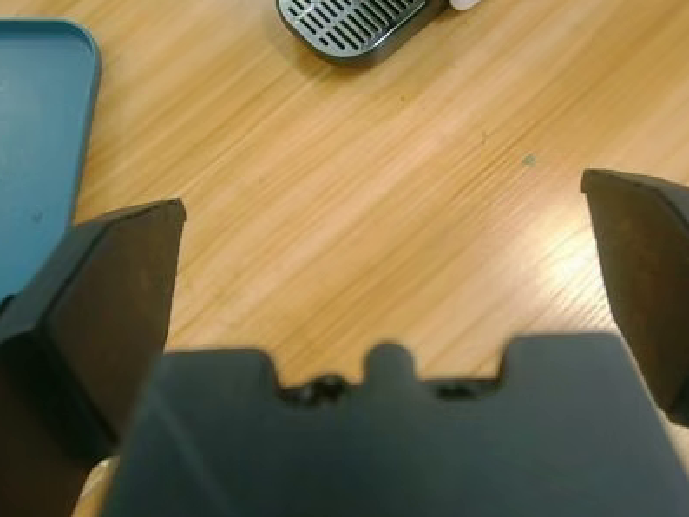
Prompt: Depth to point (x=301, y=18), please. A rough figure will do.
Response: 33 centimetres

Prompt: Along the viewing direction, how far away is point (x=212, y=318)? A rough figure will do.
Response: 32 centimetres

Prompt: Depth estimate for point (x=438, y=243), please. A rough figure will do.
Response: 32 centimetres

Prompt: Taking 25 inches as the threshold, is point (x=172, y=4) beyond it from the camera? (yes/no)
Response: No

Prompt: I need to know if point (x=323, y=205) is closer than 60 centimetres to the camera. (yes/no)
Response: Yes

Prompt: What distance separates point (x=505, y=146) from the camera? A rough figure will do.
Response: 32 centimetres

